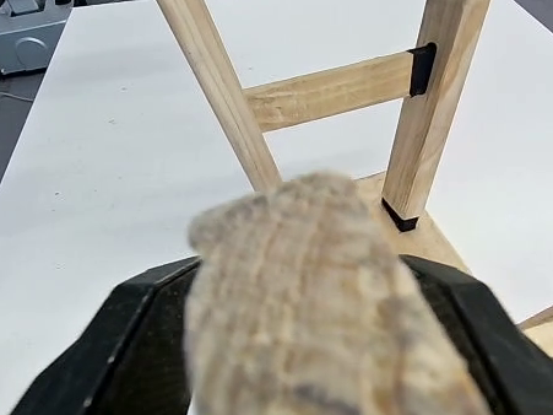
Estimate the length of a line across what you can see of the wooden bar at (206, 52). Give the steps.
Real size ≈ 1.6 cm
Edges: (189, 61), (223, 45)
Apparent size = √((223 - 189)² + (61 - 45)²) = 38 px
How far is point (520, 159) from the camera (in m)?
0.374
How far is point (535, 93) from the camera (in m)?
0.438
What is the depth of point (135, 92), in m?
0.474
